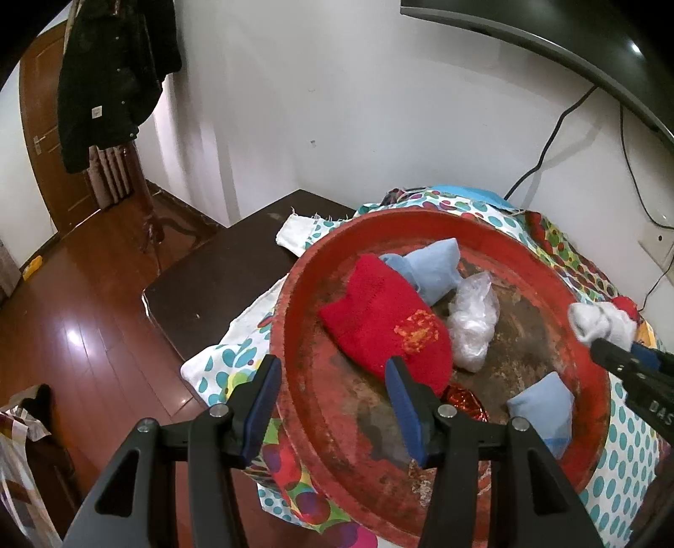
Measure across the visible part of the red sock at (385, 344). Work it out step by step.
Actual size: about 5.9 cm
Opposite edges: (366, 370), (421, 299)
Apparent size = sqrt((421 - 366)^2 + (370 - 299)^2) = 90 px
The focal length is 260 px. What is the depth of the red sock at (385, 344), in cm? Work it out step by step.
Distance = focal length * actual size / apparent size = 260 * 5.9 / 90 = 17.0 cm
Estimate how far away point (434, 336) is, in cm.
15.2
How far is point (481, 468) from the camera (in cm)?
13.0
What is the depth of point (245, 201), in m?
0.886
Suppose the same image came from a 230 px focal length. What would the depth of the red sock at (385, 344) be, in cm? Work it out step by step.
Distance = focal length * actual size / apparent size = 230 * 5.9 / 90 = 15.1 cm
